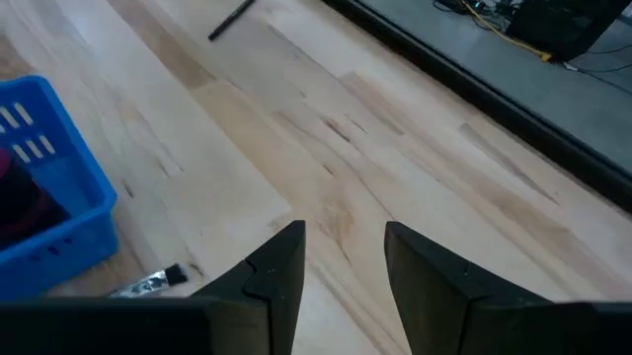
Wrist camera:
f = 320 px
The offset in depth of point (514, 177) relative to point (50, 98) is 9.8 centimeters.
Seen from the camera, point (67, 25) lies at a depth of 31.3 centimeters.
In this photo, of point (20, 169) and point (593, 142), the one closer to the camera is point (20, 169).
From the lens, point (484, 110) is about 32.6 centimeters away.
The direct distance between point (50, 98) and point (20, 169) works out to 5.1 centimeters.
Measured in 3D, the distance from point (484, 110) to point (593, 142) is 193.0 centimeters.
